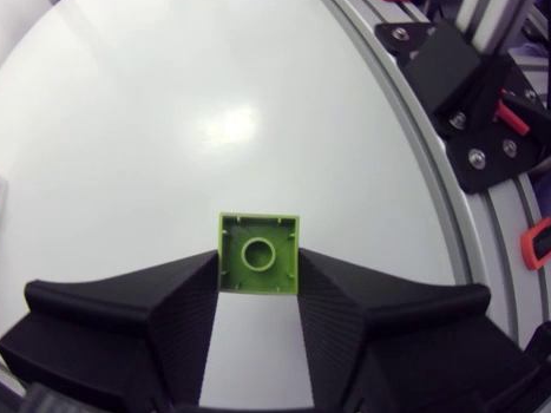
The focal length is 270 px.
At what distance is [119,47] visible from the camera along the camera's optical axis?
10.73 inches

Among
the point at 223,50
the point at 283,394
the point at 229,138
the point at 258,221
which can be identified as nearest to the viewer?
the point at 258,221

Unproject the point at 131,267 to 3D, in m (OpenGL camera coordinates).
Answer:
(-0.112, -0.050, -0.186)

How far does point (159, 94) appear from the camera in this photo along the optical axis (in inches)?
9.16

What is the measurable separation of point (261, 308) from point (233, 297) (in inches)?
0.81

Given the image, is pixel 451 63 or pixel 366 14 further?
pixel 366 14

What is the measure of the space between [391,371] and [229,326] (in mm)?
149

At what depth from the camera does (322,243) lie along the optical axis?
7.03 inches

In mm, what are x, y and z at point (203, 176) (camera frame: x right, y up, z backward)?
(-56, 23, -201)

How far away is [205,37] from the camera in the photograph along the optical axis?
0.252 metres

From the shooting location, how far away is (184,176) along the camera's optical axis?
0.203 m

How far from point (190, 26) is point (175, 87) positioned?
0.358 feet

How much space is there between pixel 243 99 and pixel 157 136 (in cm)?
8.5

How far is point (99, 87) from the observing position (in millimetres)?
252

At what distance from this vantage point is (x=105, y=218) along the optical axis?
200 mm

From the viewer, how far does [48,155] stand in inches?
9.15

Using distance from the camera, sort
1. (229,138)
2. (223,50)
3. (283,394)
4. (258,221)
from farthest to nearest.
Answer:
(223,50) > (229,138) > (283,394) > (258,221)

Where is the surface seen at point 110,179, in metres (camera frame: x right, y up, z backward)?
(-0.151, 0.022, -0.211)

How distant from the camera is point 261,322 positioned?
0.549 feet

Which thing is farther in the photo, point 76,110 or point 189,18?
point 189,18

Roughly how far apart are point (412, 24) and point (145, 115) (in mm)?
267

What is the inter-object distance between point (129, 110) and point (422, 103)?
0.267 m

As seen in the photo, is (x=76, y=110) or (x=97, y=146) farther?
(x=76, y=110)
